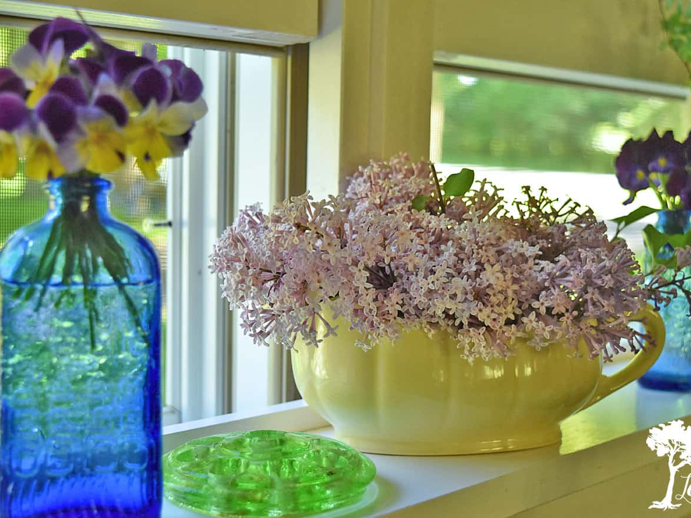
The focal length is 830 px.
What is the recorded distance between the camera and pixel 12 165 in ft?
1.62

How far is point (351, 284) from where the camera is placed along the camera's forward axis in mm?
676

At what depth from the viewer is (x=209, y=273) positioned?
3.39ft

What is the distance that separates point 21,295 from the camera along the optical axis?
53cm

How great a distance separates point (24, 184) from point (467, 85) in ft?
2.20

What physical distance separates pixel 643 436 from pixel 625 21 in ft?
2.22

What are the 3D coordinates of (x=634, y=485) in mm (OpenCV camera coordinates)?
(309, 242, 881)

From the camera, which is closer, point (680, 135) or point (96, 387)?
point (96, 387)

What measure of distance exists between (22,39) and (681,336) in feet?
2.80

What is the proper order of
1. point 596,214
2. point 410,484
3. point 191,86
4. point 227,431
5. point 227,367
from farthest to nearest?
1. point 596,214
2. point 227,367
3. point 227,431
4. point 410,484
5. point 191,86

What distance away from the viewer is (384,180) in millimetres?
794

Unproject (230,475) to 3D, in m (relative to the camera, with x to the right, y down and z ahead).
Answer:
(-0.09, 0.16, 0.63)

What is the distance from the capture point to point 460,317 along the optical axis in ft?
2.21

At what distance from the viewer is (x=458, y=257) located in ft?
2.29

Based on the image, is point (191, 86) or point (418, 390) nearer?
point (191, 86)

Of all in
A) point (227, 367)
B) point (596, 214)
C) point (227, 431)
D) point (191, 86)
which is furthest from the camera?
point (596, 214)

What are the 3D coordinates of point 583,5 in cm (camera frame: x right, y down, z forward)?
(34, -37, 118)

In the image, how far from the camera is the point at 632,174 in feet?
3.53

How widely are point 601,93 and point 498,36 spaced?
0.42 meters

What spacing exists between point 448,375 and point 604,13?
2.44 ft

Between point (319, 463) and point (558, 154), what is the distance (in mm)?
895

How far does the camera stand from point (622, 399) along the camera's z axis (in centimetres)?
104
